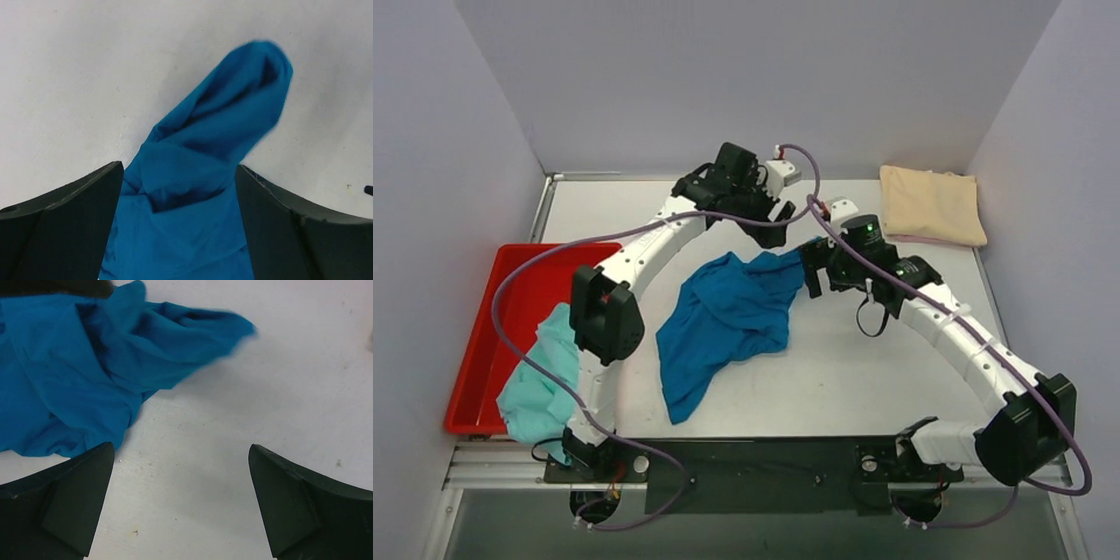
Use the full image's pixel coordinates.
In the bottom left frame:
Give me the side offset to the blue shirt at pixel (76, 379), measured from the fingertips. Measure in centimeters. A rough figure will do.
For the blue shirt at pixel (76, 379): 14 centimeters left.
How far in front of the tool tip does the blue shirt at pixel (76, 379) sit along the approach axis, ignoring sideways offset? Measure in centimeters. A rough figure will do.
I'd say 15 centimeters.
